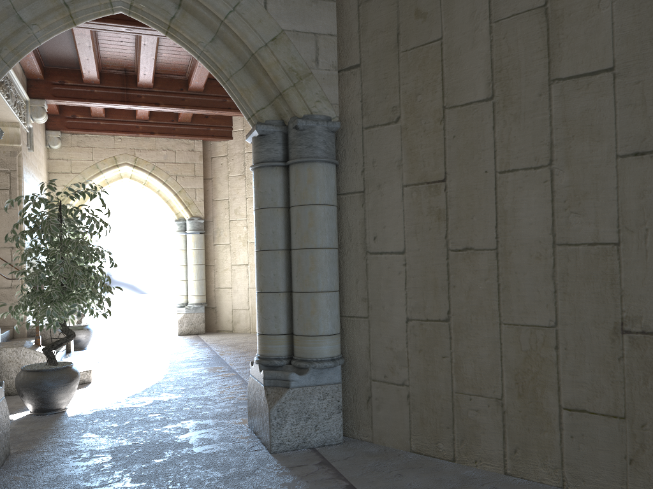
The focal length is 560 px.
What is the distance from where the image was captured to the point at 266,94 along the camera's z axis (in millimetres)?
3073

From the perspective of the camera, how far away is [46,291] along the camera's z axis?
13.1 ft

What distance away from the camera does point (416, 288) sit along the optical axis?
2.83 meters

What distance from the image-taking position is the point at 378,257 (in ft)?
9.80

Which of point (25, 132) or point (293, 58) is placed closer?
point (293, 58)

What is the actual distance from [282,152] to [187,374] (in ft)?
9.45

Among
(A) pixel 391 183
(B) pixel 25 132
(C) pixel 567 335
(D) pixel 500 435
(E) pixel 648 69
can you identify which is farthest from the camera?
(B) pixel 25 132

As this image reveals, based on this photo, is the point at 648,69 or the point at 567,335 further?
the point at 567,335

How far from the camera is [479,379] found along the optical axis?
2.61 meters

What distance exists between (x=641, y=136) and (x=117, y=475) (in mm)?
2671

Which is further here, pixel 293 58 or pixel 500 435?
pixel 293 58

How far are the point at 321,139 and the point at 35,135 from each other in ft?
17.3

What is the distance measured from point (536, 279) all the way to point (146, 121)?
7.06m

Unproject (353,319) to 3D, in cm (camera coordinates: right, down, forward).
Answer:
(15, 27, 311)

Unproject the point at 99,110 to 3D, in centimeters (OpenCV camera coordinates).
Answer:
(-305, -216, 760)

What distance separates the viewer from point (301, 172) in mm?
2999

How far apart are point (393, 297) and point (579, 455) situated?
1111 millimetres

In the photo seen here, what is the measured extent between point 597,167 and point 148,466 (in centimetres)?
244

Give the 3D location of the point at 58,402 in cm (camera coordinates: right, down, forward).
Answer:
(-182, 89, 384)

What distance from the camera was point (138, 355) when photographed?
21.3 feet

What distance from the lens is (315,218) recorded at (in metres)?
2.99

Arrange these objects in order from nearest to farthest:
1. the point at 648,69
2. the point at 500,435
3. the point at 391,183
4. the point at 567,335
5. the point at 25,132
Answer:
the point at 648,69, the point at 567,335, the point at 500,435, the point at 391,183, the point at 25,132

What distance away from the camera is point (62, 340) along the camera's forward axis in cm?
395
